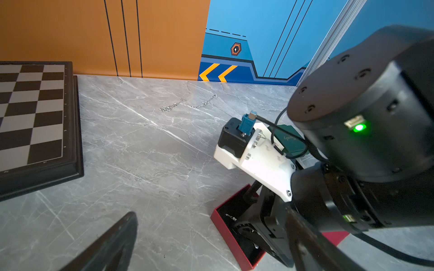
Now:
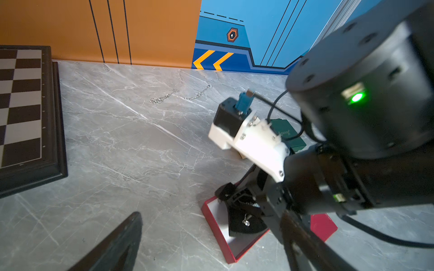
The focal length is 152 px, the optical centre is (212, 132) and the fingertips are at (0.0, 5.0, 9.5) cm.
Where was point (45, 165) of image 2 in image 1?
[65, 163]
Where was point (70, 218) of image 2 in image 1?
[85, 214]
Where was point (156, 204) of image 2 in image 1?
[166, 204]
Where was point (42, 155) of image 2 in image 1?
[63, 154]
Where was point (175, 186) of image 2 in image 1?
[184, 187]
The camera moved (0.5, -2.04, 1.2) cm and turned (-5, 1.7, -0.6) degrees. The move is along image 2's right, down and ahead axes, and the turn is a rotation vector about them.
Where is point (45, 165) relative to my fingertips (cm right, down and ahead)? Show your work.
Same point in image 1: (65, 163)
Lens distortion: small
Corrected for the turn = (65, 163) rotated by (5, -1.7, 0.6) degrees = (58, 149)
Disparity in y = 149 - 165 = -16 px
Pixels from centre = 149 - 132 = 17 px
Depth = (focal length * move down - pixels from centre * move ahead) / disparity = (152 * (-2.04) - 17 * 1.2) / (-16) = (-310.08 - 20.4) / (-16) = -330.48 / (-16) = 20.7 cm
Right of the camera ~ -22.7 cm
Down from the camera ~ 4.2 cm
From the fingertips = (right, down, depth) - fingertips = (-22.7, 4.2, 20.7) - (0.0, 5.0, 9.5) = (-22.7, -0.8, 11.2) cm
Between the fingers? no
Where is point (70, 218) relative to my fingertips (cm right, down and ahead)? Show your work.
Same point in image 1: (85, 214)
Lens distortion: small
Corrected for the turn = (85, 214) rotated by (5, -1.7, 0.6) degrees = (82, 198)
Disparity in y = 198 - 218 = -20 px
Pixels from centre = 198 - 132 = 66 px
Depth = (focal length * move down - pixels from centre * move ahead) / disparity = (152 * (-2.04) - 66 * 1.2) / (-20) = (-310.08 - 79.2) / (-20) = -389.28 / (-20) = 19.5 cm
Right of the camera ~ -18.2 cm
Down from the camera ~ 10.4 cm
From the fingertips = (right, down, depth) - fingertips = (-18.2, 10.4, 19.5) - (0.0, 5.0, 9.5) = (-18.2, 5.4, 10.0) cm
Between the fingers? no
